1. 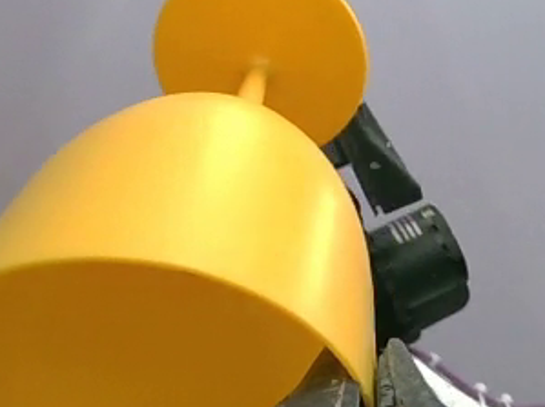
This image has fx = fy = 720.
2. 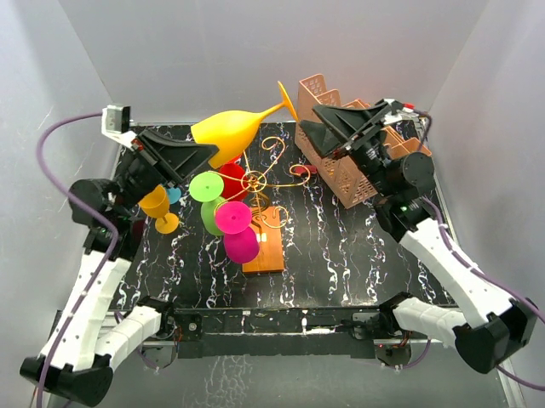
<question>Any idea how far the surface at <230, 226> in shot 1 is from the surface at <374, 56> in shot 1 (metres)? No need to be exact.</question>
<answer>0.69 m</answer>
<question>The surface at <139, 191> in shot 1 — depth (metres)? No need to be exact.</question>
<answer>0.12 m</answer>
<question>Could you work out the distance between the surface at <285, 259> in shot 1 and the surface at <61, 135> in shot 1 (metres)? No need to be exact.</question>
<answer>0.80 m</answer>
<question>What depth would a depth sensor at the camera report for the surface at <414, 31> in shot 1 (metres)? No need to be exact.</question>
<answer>0.76 m</answer>
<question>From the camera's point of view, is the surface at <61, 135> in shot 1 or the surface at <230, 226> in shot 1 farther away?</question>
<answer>the surface at <61, 135> in shot 1</answer>
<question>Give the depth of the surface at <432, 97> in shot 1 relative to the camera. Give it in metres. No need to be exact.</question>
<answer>0.77 m</answer>
